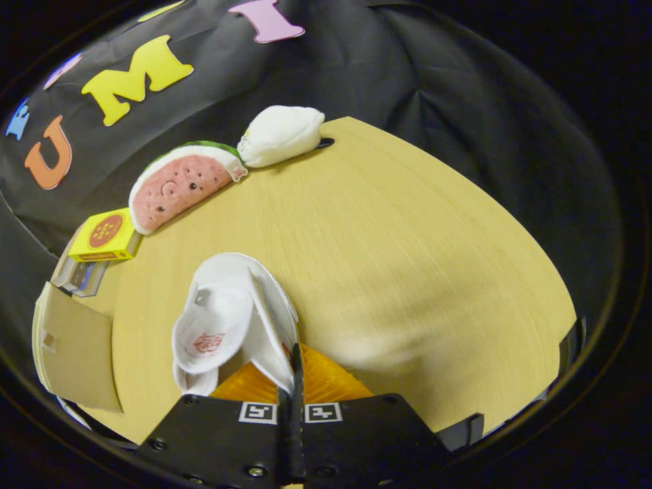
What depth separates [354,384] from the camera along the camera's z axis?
0.088 m

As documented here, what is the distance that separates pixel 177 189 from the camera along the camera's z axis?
34.8 cm

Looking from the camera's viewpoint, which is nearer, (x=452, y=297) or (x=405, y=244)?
(x=452, y=297)

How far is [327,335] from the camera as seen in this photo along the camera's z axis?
0.571ft

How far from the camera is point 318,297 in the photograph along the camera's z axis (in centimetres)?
20.3

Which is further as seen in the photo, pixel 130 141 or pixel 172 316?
pixel 130 141

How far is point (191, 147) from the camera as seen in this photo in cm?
33.4

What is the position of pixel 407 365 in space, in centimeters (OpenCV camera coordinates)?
(6.8, 10.5, 13.6)

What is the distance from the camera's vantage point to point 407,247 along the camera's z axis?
0.700 ft

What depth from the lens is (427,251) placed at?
0.203 m

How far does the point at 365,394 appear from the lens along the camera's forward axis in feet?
0.253

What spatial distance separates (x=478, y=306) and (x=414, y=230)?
4.57 inches

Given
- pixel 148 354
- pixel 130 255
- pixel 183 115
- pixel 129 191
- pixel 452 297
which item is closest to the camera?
pixel 452 297

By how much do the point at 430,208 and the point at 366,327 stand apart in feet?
0.567

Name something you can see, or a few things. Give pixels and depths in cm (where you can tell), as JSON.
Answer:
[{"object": "white shoe", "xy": [233, 322]}, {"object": "white plush", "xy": [280, 134], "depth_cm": 33.8}]

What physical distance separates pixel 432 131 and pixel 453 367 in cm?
86.9

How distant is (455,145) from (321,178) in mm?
614

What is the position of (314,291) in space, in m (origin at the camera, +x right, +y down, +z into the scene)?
(-0.011, 0.053, 0.209)
